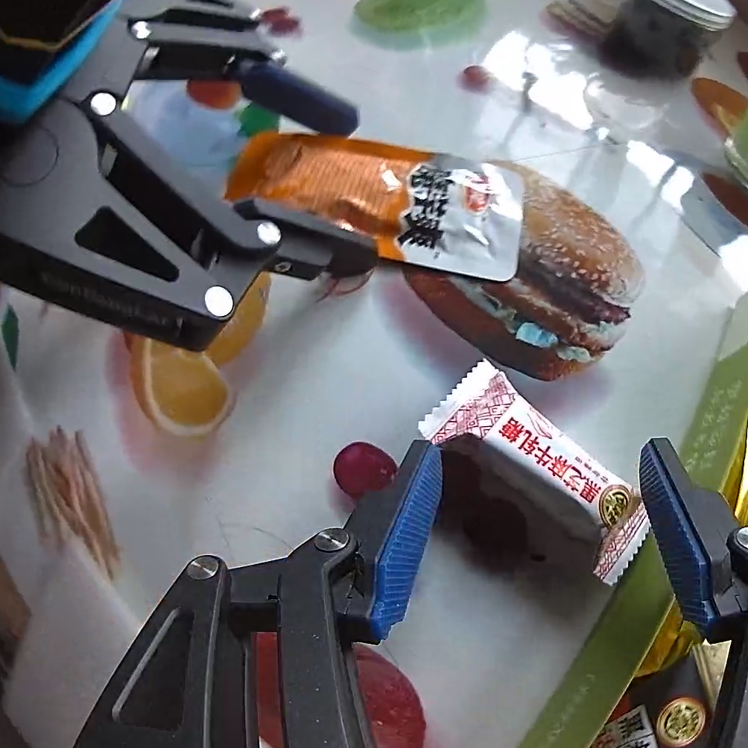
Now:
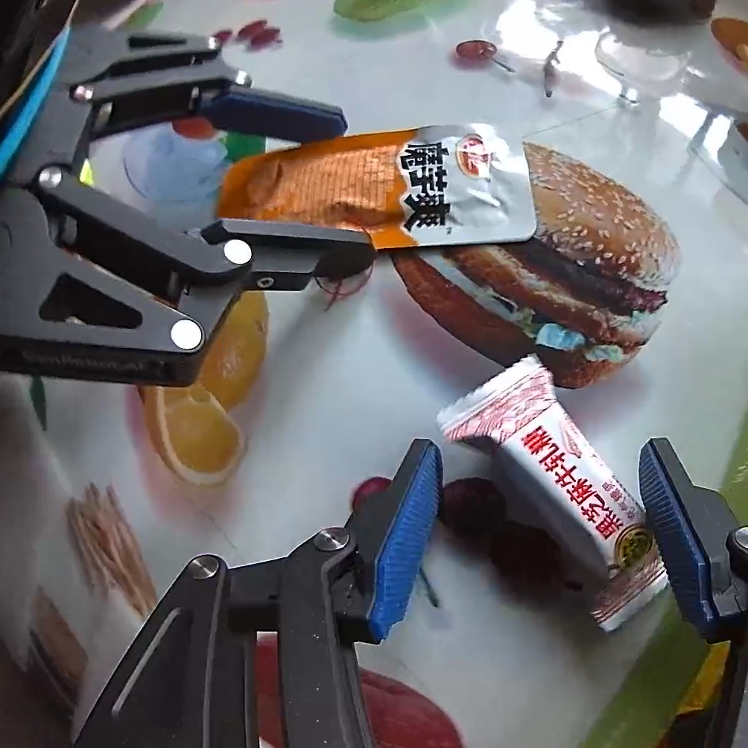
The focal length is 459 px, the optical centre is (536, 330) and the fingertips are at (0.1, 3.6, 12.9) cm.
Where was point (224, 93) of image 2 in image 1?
[260, 65]
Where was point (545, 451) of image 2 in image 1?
[521, 438]
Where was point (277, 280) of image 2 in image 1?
[294, 267]
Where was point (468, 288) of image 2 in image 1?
[460, 284]
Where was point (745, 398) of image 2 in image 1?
[693, 401]
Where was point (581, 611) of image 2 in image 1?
[546, 582]
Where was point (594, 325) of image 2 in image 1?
[567, 329]
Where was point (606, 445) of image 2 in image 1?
[575, 432]
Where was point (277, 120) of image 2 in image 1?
[301, 103]
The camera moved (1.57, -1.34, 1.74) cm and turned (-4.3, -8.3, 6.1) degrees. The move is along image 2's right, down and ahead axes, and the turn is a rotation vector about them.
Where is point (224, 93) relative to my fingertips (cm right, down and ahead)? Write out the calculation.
In image 1: (260, 65)
Lens distortion: too large to triangulate
Depth ≈ 11.5 cm
Right of the camera ≈ -10.8 cm
Down from the camera ≈ -8.2 cm
From the fingertips = (right, down, depth) - fingertips = (-10.8, -8.2, 11.5) - (0.1, 3.6, 12.9) = (-10.9, -11.8, -1.4) cm
Between the fingers? no
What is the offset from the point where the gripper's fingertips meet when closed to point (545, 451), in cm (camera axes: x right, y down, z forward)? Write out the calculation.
In image 1: (521, 438)
Lens distortion: small
Corrected for the turn = (521, 438) rotated by (4.3, 8.3, -6.1) degrees = (597, 400)
Disparity in x = 597 - 545 = 52 px
Pixels from centre = 597 - 536 = 61 px
Depth = (focal length × move right - pixels from centre × move ahead) / disparity = (459 × 1.57 - 61 × 1.74) / 52 = (720.63 - 106.14) / 52 = 614.49 / 52 = 11.8 cm
Right of the camera = (x - centre x) × depth / focal length = (545 - 536) × 11.8 / 459 = 0.2 cm
Down from the camera = (y - centre y) × depth / focal length = (451 - 330) × 11.8 / 459 = 3.1 cm
From the fingertips = (right, down, depth) - fingertips = (0.2, 3.1, 11.8) - (0.1, 3.6, 12.9) = (0.1, -0.5, -1.1) cm
Between the fingers? yes
